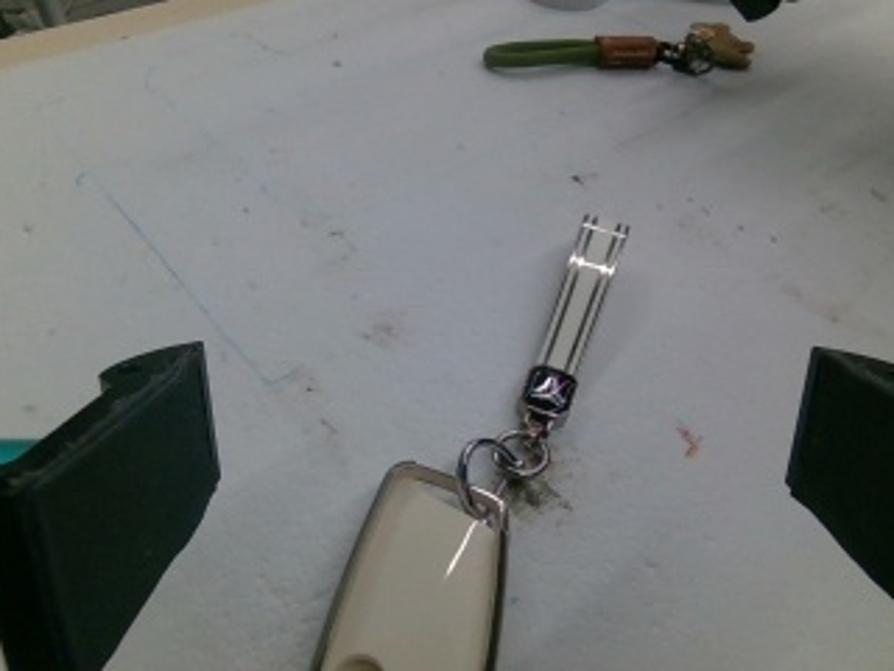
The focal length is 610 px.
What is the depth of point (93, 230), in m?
0.238
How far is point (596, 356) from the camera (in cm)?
21.2
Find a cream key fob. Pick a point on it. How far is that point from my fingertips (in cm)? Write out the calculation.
Where the fingertips would meet: at (496, 369), depth ≈ 11.2 cm
Cream key fob: at (414, 610), depth ≈ 14.1 cm
Forward = object depth - fingertip depth = 14.1 - 11.2 = 2.9 cm
Right of the fingertips ≈ -1.6 cm
Down from the fingertips ≈ 5.8 cm
Total distance = sqrt(forward^2 + right^2 + down^2) = sqrt(2.9^2 + (-1.6)^2 + 5.8^2) = 6.7 cm
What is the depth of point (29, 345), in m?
0.200
